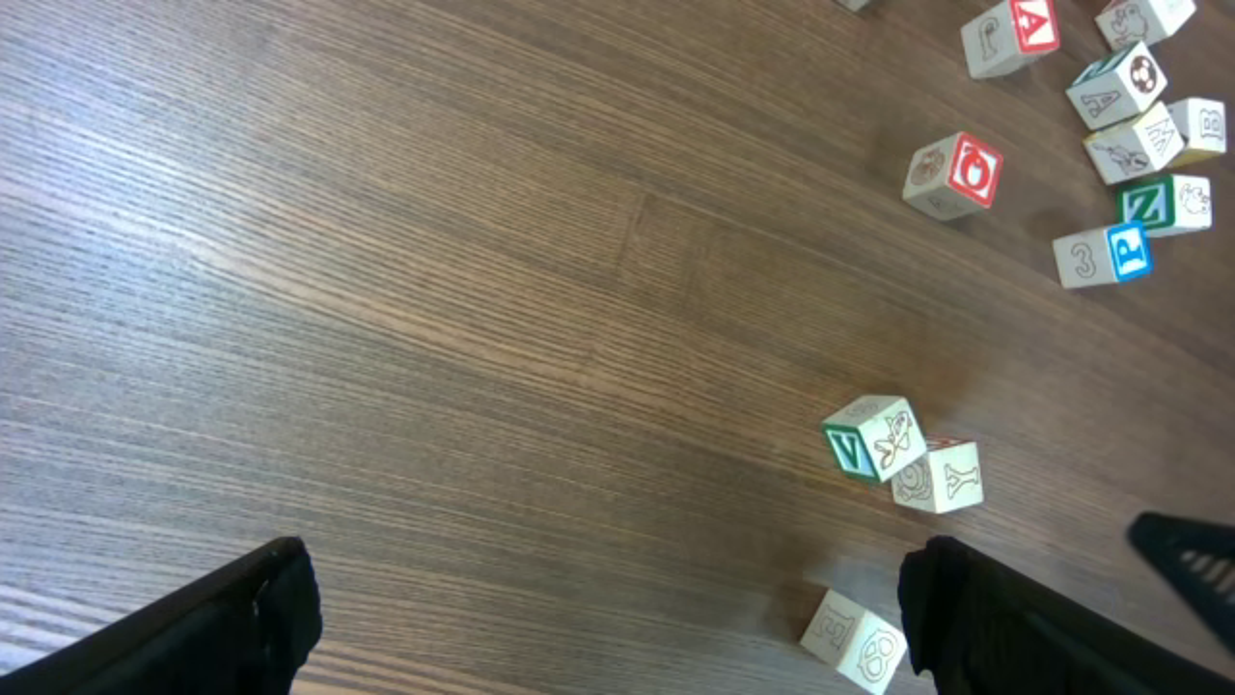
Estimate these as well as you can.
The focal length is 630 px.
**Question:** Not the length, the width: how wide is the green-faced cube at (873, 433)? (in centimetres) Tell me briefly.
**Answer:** The green-faced cube at (873, 433) has a width of 4.0cm.

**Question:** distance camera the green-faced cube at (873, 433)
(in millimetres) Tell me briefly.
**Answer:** The green-faced cube at (873, 433) is at a depth of 283mm.

